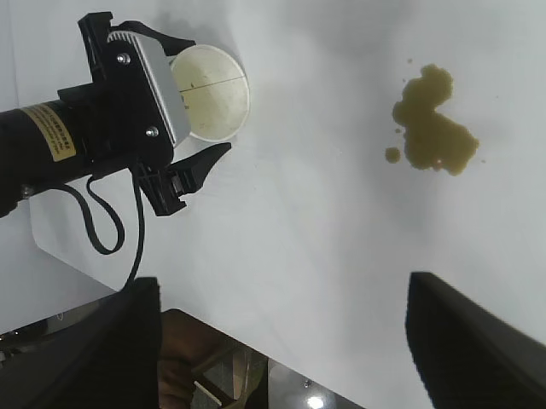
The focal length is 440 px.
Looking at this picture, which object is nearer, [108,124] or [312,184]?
[108,124]

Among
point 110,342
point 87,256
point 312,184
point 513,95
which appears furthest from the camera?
point 87,256

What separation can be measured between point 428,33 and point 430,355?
0.24 m

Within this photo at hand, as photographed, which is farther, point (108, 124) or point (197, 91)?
point (197, 91)

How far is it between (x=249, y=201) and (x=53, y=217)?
15.71 inches

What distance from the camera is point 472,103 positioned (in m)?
0.28

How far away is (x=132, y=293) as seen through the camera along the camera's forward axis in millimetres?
106

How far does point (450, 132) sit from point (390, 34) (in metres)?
0.08

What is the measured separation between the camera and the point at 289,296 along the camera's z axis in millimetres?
401

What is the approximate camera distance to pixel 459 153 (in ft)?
0.96

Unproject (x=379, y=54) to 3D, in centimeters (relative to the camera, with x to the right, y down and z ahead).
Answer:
(7.4, -10.2, 31.6)

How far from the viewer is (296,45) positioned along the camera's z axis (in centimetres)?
35.6

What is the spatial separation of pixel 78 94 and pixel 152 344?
0.659 feet

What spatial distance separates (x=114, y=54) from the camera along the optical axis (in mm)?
263

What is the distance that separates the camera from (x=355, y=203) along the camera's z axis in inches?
13.62

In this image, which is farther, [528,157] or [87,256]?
[87,256]

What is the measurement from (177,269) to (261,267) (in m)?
0.13

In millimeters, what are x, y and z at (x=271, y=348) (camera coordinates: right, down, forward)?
(-5, 148, 425)

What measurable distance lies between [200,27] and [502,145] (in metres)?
0.29

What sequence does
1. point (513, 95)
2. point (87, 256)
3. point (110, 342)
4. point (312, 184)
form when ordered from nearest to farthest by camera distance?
point (110, 342)
point (513, 95)
point (312, 184)
point (87, 256)

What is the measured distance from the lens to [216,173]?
43.7 centimetres

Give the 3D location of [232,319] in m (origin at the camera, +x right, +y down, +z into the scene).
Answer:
(-0.046, 0.129, 0.454)

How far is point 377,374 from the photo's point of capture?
356 millimetres
